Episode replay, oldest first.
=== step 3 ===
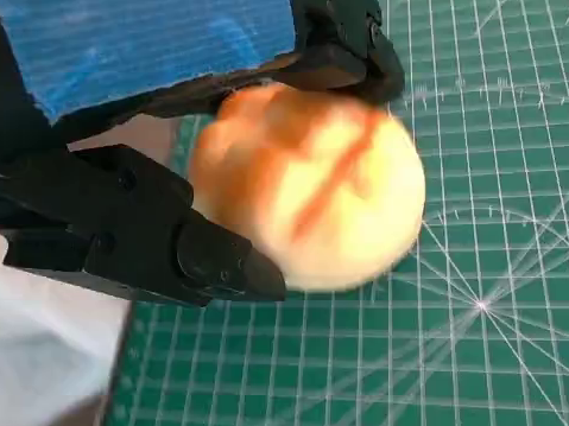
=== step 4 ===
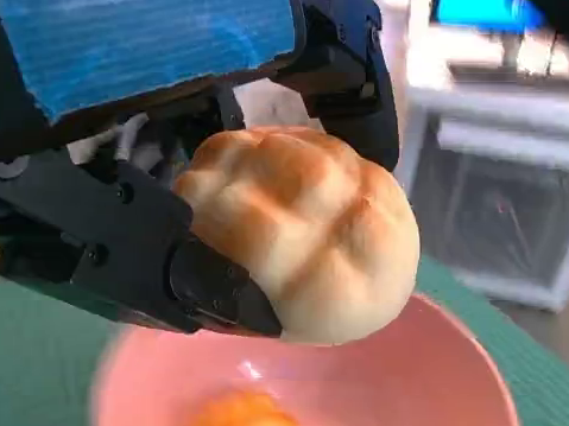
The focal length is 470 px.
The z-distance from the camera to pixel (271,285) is 122 millimetres.
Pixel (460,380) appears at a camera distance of 268 millimetres.
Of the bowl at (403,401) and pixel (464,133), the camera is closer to the bowl at (403,401).
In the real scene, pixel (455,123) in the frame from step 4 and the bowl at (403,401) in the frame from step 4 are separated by 788 millimetres, point to point.
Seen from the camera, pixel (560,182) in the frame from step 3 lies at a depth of 156 millimetres.
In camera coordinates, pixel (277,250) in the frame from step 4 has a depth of 121 millimetres.
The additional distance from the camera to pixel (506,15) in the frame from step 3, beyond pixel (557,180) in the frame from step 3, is 36 millimetres.
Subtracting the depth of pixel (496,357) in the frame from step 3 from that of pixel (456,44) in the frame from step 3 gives 54 millimetres.
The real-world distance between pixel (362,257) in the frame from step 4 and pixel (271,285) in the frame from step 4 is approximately 25 millimetres.
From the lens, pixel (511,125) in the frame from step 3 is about 170 millimetres away.
